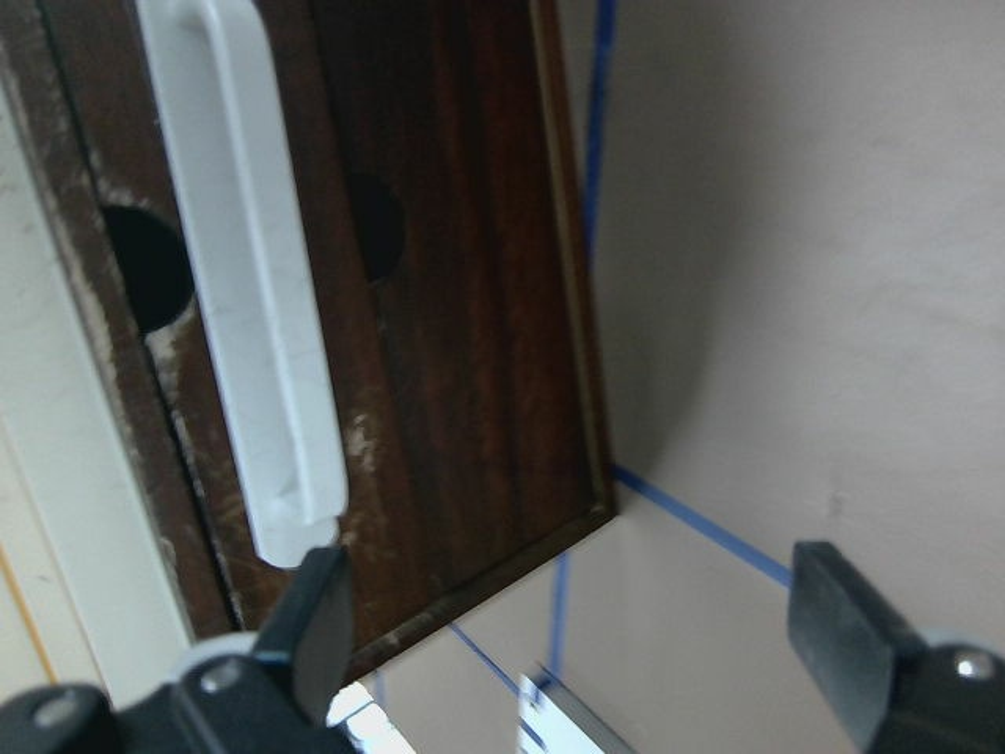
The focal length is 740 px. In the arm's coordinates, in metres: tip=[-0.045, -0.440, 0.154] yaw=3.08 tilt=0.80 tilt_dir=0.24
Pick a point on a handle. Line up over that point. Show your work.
Handle: pixel (208, 46)
Going straight down, the gripper lands at: (870, 351)
Error right in the image ≈ -0.137 m
Error up in the image ≈ 0.102 m
Image right, in the arm's axes = (cos(yaw), sin(yaw)) = (cos(3.08), sin(3.08)) = (-0.998, 0.062)
Image up, in the arm's axes = (-sin(yaw), cos(yaw)) = (-0.062, -0.998)
Move = error right × image right + error up × image up = -0.137 × (-0.998, 0.062) + 0.102 × (-0.062, -0.998) = (0.130, -0.110) m
New position = tip + move = (-0.045, -0.440) + (0.130, -0.110) = (0.085, -0.550) m
Distance to move = √(0.130² + (-0.110)²) = 0.170 m
Lined up before moving (within 0.02 m)? 0.170 ≥ 0.02, so no
